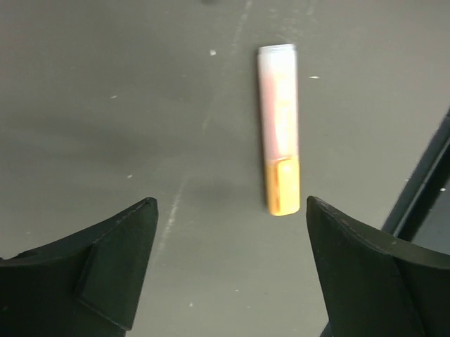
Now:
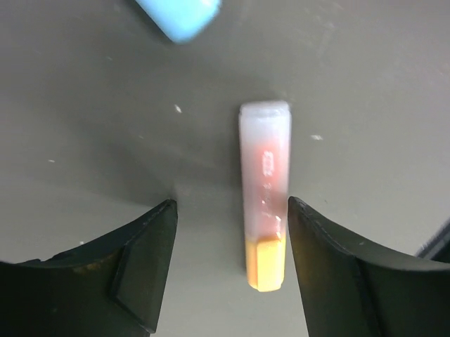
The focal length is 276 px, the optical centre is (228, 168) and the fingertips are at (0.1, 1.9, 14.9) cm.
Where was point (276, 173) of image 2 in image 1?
[287, 100]
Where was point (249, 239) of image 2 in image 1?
[269, 162]
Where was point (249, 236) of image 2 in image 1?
[268, 160]
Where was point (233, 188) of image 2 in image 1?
[254, 120]
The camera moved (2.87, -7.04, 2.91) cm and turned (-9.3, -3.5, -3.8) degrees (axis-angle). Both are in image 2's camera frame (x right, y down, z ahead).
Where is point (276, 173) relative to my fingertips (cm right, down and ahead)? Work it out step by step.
In image 1: (287, 100)
Lens distortion: small
With the camera's turn undone = (287, 100) rotated by (9.3, 3.5, 3.8) degrees = (315, 54)
Parallax in y = 54 - 173 = -119 px
Pixels from centre = 54 - 168 = -114 px
Depth = (focal length * move down - pixels from centre * move ahead) / parallax = (276 * (-7.04) - (-114) * 2.91) / (-119) = (-1943.04 - (-331.74)) / (-119) = -1611.3 / (-119) = 13.5 cm
Right of the camera = (x - centre x) * depth / focal length = (276 - 228) * 13.5 / 276 = 2.3 cm
Down from the camera = (y - centre y) * depth / focal length = (173 - 168) * 13.5 / 276 = 0.2 cm
From the fingertips = (right, down, depth) - fingertips = (2.3, 0.2, 13.5) - (0.1, 1.9, 14.9) = (2.2, -1.7, -1.4) cm
If I closed now, would that point be between the fingertips? no
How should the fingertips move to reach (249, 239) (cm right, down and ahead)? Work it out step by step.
In image 1: (269, 162)
Lens distortion: small
With the camera's turn undone = (269, 162) rotated by (9.3, 3.5, 3.8) degrees = (289, 120)
Parallax in y = 120 - 239 = -119 px
Pixels from centre = 120 - 168 = -48 px
Depth = (focal length * move down - pixels from centre * move ahead) / parallax = (276 * (-7.04) - (-48) * 2.91) / (-119) = (-1943.04 - (-139.68)) / (-119) = -1803.36 / (-119) = 15.2 cm
Right of the camera = (x - centre x) * depth / focal length = (249 - 228) * 15.2 / 276 = 1.2 cm
Down from the camera = (y - centre y) * depth / focal length = (239 - 168) * 15.2 / 276 = 3.9 cm
From the fingertips = (right, down, depth) - fingertips = (1.2, 3.9, 15.2) - (0.1, 1.9, 14.9) = (1.1, 2.0, 0.3) cm
If I closed now, would that point be between the fingertips? maybe
